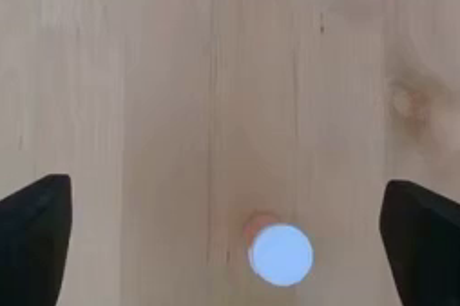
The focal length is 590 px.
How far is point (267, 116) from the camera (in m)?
0.32
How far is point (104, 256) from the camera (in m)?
0.32
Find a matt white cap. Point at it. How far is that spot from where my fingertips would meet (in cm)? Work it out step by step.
Where the fingertips would meet: at (229, 208), depth ~ 11.0 cm
Matt white cap: at (281, 254), depth ~ 25.3 cm
Forward = object depth - fingertip depth = 25.3 - 11.0 = 14.3 cm
Right of the fingertips ~ 3.6 cm
Down from the fingertips ~ 4.5 cm
Straight-line distance = sqrt(forward**2 + right**2 + down**2) = sqrt(14.3**2 + 3.6**2 + 4.5**2) = 15.4 cm
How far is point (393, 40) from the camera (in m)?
0.32
